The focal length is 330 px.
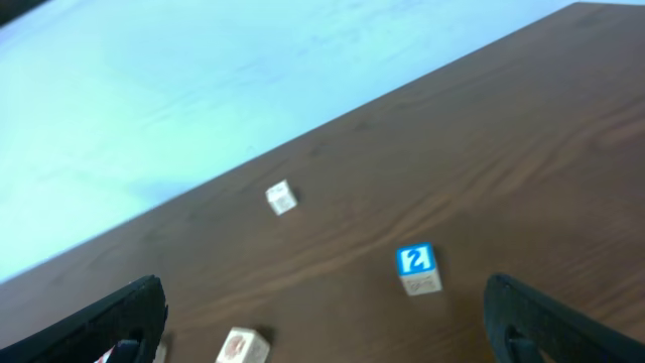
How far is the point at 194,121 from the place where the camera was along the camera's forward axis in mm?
600

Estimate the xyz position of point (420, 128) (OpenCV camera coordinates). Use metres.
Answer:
(0.150, -0.076, 0.484)

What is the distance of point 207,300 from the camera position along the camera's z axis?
391mm

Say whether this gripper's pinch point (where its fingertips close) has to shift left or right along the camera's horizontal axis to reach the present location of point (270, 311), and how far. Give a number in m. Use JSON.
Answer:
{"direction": "left", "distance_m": 0.050}

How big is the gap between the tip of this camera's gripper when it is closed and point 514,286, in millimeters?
51

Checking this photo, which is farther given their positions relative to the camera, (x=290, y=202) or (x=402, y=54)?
(x=402, y=54)

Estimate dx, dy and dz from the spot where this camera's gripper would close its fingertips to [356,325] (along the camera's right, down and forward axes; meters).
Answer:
(0.033, 0.093, 0.193)

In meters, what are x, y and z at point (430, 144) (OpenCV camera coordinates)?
(0.152, -0.048, 0.445)

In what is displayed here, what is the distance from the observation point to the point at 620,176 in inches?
11.43

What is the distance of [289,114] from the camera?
2.043ft

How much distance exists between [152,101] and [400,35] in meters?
0.452

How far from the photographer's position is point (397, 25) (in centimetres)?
56.8

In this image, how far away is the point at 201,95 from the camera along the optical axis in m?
0.578

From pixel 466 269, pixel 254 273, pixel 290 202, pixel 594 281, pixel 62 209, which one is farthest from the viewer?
pixel 62 209

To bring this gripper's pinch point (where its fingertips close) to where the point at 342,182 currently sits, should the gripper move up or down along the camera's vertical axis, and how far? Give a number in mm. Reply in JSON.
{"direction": "up", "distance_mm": 32}

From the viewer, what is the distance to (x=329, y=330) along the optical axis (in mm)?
295

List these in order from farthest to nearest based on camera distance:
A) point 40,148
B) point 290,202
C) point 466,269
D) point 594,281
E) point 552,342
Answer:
point 40,148
point 290,202
point 466,269
point 594,281
point 552,342

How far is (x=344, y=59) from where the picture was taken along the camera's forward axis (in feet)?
1.919

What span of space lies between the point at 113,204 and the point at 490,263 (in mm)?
685

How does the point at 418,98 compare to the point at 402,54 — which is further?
the point at 402,54

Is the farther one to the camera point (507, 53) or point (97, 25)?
point (507, 53)

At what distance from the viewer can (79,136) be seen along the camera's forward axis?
58.4cm

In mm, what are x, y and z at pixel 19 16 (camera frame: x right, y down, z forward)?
(-442, -241, 480)

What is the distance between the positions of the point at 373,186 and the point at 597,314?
0.252 meters

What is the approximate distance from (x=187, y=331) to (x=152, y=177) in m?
0.379

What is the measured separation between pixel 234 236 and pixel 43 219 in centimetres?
47.7

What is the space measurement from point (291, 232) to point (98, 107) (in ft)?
1.385
